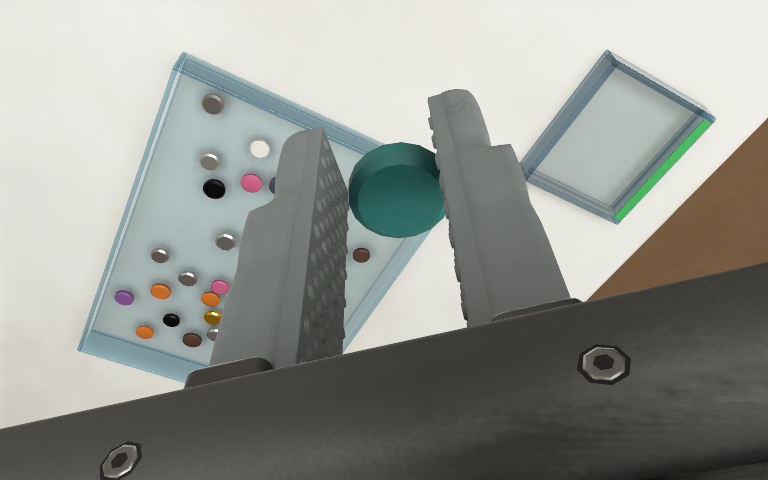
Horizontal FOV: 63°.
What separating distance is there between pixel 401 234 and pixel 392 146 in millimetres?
23

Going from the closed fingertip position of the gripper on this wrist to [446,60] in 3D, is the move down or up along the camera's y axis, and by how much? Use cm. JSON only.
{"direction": "up", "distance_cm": 18.9}

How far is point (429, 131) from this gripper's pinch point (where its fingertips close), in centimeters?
65.6

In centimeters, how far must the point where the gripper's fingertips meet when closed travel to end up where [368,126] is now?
64.9

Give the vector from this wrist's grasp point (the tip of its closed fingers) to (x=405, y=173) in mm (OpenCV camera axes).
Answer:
(5, 7, -3)

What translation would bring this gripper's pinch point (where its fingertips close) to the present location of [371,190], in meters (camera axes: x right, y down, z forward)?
(-0.003, 0.011, 0.000)

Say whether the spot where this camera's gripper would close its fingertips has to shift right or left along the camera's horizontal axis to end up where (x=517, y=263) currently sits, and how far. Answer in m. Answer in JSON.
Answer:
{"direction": "right", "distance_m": 0.019}

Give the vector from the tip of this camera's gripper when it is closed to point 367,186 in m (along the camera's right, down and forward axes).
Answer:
(-0.004, 0.010, -0.001)

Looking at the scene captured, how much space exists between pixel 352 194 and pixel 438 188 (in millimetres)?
21

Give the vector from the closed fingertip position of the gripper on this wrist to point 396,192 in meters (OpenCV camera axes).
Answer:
(0.003, 0.011, 0.000)

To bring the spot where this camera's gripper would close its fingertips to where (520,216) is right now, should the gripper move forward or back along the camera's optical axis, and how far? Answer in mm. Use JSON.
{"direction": "back", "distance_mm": 52}

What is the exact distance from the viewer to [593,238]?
905 mm

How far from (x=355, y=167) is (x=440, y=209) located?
23 millimetres

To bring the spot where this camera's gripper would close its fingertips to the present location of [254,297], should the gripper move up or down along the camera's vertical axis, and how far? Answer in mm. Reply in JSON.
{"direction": "down", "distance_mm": 32}

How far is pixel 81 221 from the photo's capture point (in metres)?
0.87

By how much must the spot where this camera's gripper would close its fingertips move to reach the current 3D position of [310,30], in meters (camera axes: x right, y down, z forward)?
(-0.084, -0.216, 0.561)

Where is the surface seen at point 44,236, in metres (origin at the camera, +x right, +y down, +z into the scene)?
(-0.481, -0.005, 0.887)

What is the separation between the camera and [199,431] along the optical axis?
66mm

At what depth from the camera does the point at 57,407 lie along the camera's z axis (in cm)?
112.3

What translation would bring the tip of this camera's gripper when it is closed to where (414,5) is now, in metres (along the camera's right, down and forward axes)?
(0.034, -0.239, 0.546)
